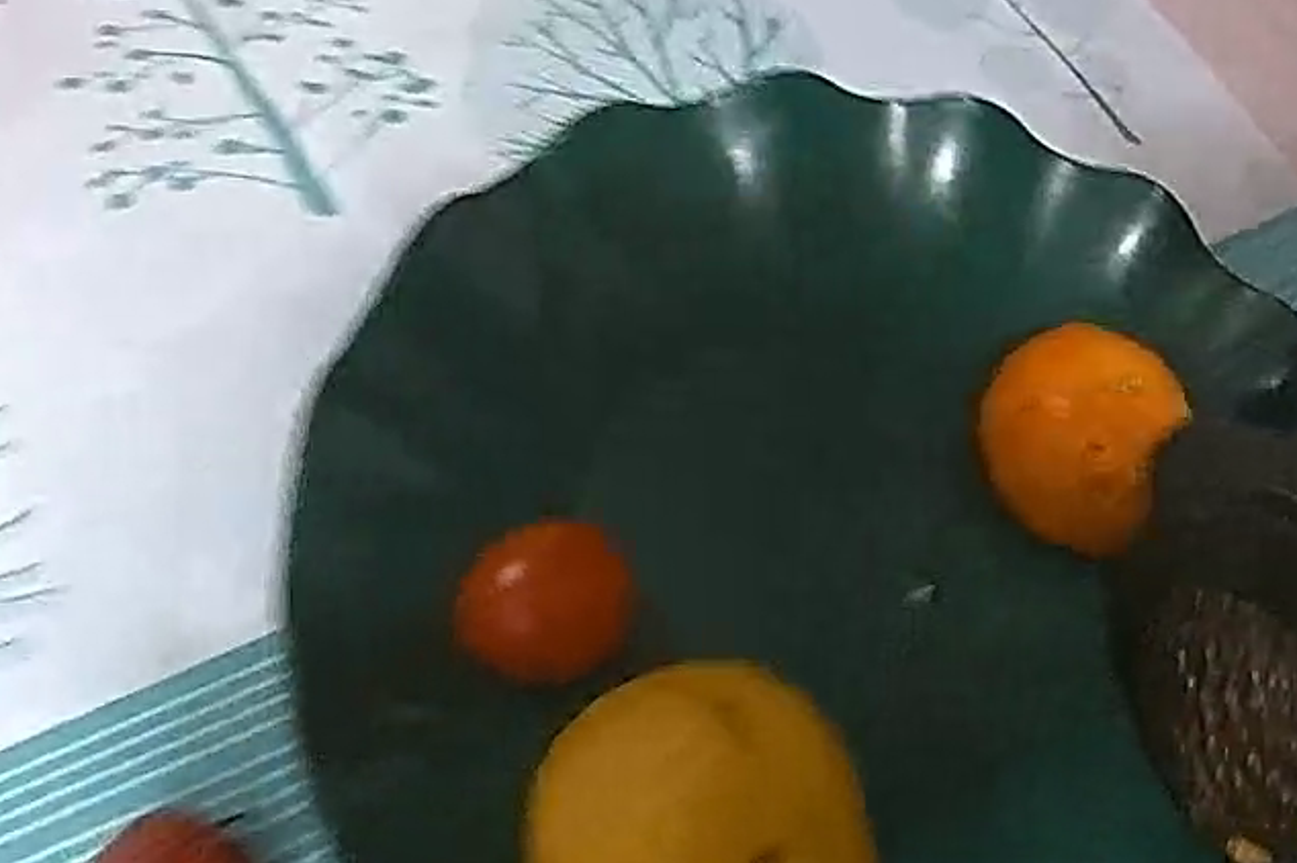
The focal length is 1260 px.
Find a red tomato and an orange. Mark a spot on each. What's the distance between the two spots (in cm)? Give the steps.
Red tomato: pixel (545, 594), depth ~ 20.8 cm
Orange: pixel (1079, 410), depth ~ 21.7 cm
Difference across the image ~ 10.7 cm
Depth difference = 21.7 - 20.8 = 0.9 cm
Straight-line distance = sqrt(difference across the image**2 + depth difference**2) = sqrt(10.7**2 + 0.9**2) = 10.7 cm
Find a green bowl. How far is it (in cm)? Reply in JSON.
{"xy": [727, 326], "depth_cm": 25.5}
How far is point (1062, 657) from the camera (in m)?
0.231
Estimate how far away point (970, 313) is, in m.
0.260
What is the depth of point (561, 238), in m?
0.246
